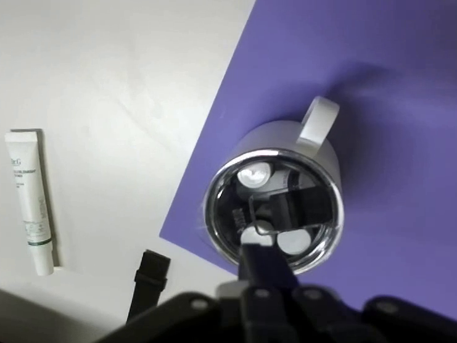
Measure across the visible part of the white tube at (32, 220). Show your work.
Real size ≈ 14.3 cm
Endpoints: (20, 131), (40, 275)
Size in pixels = √((40 − 20)² + (275 − 131)²) = 145 px
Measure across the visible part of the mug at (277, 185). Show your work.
Real size ≈ 7.9 cm
Endpoints: (208, 189), (340, 183)
Size in pixels = √((340 − 208)² + (189 − 183)²) = 132 px
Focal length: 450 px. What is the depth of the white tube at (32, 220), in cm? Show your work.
Depth = focal length × real size / size in pixels = 450 × 14.3 / 145 = 44.4 cm
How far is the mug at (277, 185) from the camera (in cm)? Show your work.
Depth = focal length × real size / size in pixels = 450 × 7.9 / 132 = 26.9 cm
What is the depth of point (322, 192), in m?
0.268
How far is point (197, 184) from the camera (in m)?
0.392
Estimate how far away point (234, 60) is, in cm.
34.5
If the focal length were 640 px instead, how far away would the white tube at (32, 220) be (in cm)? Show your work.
Depth = focal length × real size / size in pixels = 640 × 14.3 / 145 = 63.1 cm
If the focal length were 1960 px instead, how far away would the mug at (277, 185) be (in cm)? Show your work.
Depth = focal length × real size / size in pixels = 1960 × 7.9 / 132 = 117.3 cm
